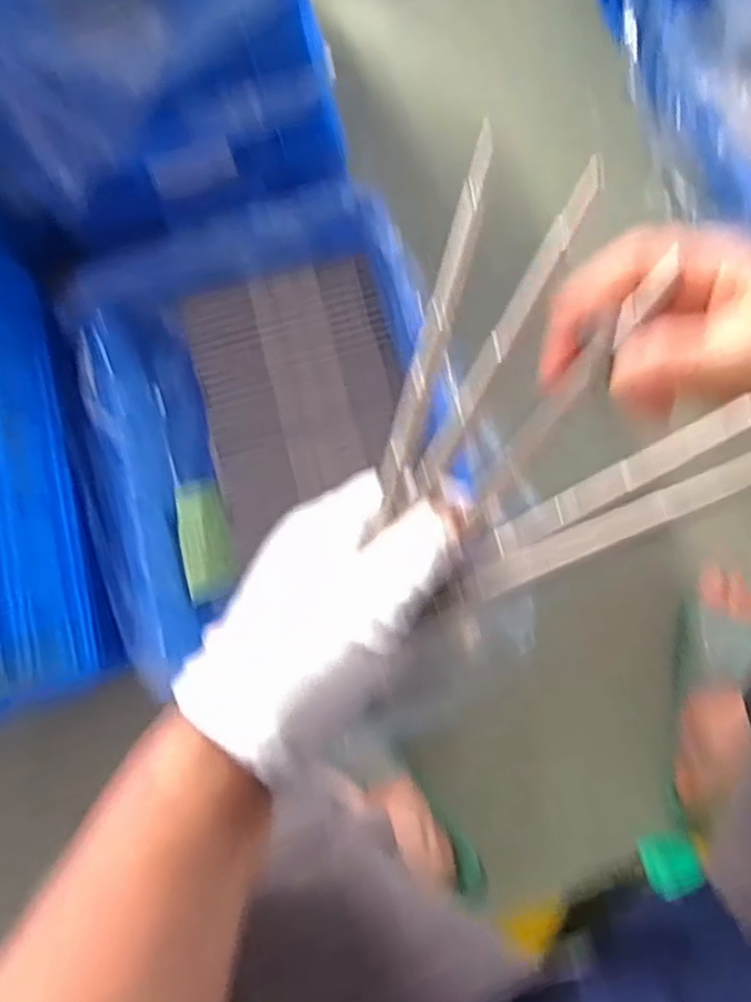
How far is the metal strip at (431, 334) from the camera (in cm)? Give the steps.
Edges: (491, 130), (376, 532)
True size ~ 15.5 cm
Size in the image = sqrt((491 - 376)**2 + (532 - 130)**2) = 418 px
Focal length ~ 730 px
Distance = focal length * true size / size in the image = 730 * 15.5 / 418 = 27.1 cm
